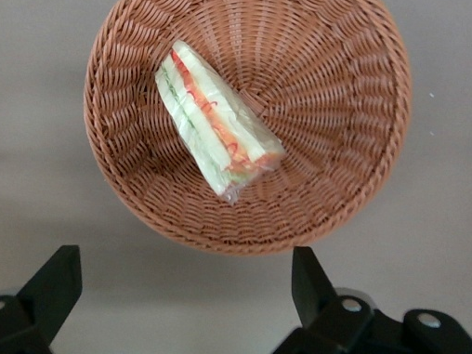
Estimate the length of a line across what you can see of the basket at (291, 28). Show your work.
Actual size ≈ 28.7 cm
Edge pixels: (85, 95), (410, 95)
Apparent size = 410 - 85 = 325 px
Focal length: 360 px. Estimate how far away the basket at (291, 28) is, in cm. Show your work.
Depth = focal length × actual size / apparent size = 360 × 28.7 / 325 = 31.8 cm
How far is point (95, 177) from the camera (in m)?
0.406
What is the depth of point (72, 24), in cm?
35.2
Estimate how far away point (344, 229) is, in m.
0.426
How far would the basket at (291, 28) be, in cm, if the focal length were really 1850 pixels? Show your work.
Depth = focal length × actual size / apparent size = 1850 × 28.7 / 325 = 163.4 cm
